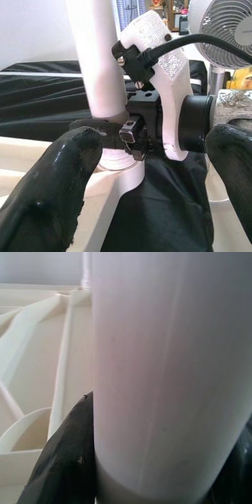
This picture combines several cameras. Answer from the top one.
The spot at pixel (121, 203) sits 10.3 in from the camera.
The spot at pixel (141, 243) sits 8.7 in from the camera.
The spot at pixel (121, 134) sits 6.8 in from the camera.
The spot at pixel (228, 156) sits 3.2 in from the camera.
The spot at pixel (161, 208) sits 9.9 in from the camera.
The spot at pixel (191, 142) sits 6.3 in from the camera.
